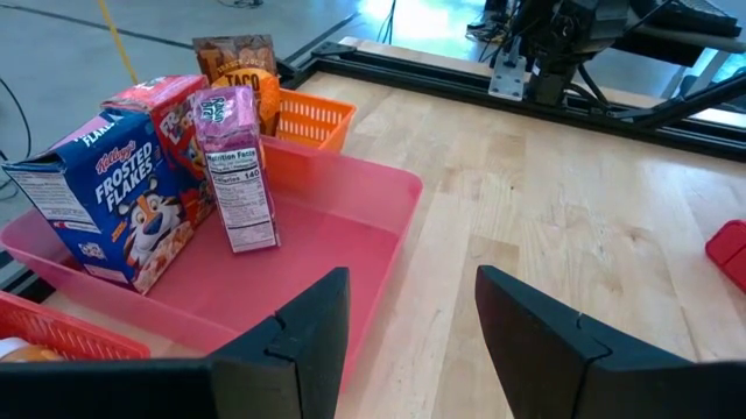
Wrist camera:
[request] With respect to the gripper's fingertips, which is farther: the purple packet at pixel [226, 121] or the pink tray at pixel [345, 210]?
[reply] pink tray
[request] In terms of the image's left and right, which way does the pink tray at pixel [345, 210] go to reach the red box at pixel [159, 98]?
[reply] left
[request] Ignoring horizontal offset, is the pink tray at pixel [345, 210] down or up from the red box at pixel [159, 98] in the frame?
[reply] down
